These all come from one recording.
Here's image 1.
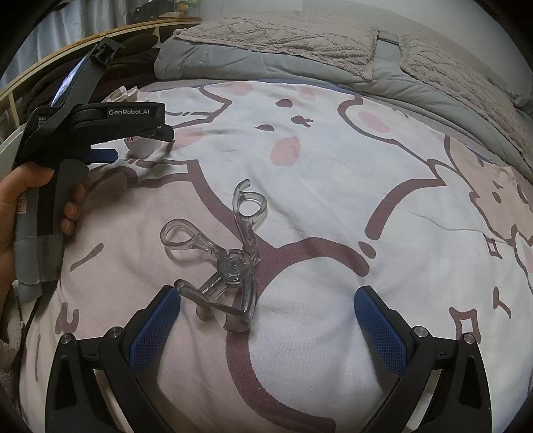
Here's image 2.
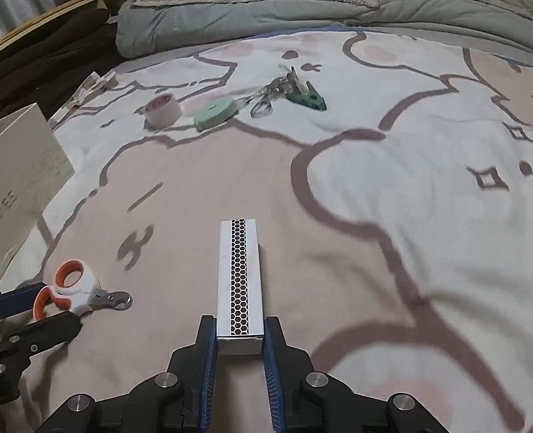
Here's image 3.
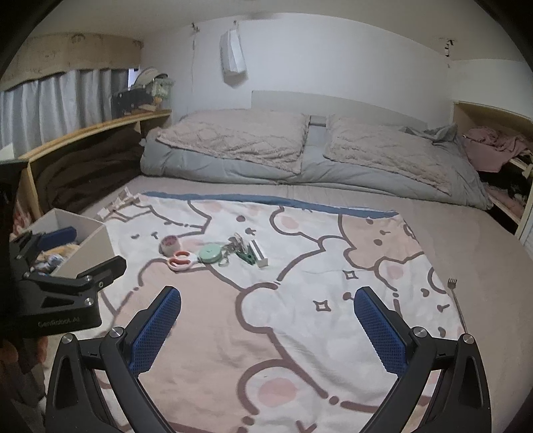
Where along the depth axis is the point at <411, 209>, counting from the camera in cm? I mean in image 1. 13.1 cm.
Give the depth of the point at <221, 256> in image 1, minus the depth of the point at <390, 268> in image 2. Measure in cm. -2.4 cm.
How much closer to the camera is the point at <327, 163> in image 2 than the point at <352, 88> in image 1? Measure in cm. 25.2 cm.
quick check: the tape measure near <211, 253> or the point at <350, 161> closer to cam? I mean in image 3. The tape measure near <211, 253>.
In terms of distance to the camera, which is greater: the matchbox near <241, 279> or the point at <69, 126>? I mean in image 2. The point at <69, 126>.
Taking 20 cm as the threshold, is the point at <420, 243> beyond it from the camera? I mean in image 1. No.
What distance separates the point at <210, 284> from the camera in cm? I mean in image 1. 9.6 cm.
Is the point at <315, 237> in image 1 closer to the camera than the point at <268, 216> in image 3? Yes.
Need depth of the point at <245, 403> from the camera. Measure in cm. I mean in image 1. 6.0 cm.
